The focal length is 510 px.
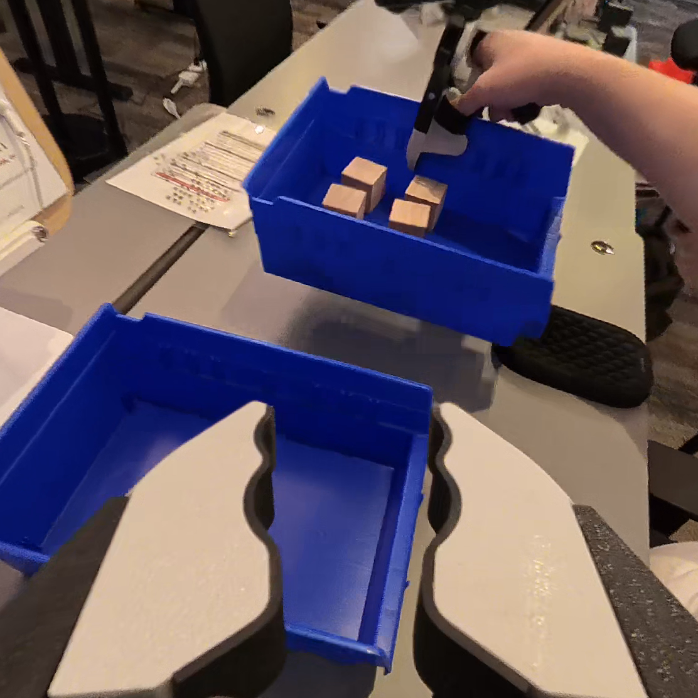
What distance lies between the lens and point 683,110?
441 mm

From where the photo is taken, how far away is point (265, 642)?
0.214ft

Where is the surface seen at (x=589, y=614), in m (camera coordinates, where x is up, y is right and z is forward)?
(-0.039, 0.035, 0.066)

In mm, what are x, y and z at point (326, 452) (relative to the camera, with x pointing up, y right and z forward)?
(-105, -21, 472)

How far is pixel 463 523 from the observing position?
0.276ft

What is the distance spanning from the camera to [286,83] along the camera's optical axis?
44.35 inches

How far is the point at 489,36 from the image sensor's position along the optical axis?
0.538 meters

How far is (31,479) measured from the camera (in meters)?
0.360

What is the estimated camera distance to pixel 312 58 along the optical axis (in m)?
1.235

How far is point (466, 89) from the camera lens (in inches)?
22.19

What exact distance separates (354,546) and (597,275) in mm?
551

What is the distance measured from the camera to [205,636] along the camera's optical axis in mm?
62

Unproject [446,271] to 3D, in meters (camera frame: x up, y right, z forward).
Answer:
(0.060, 0.085, 0.457)
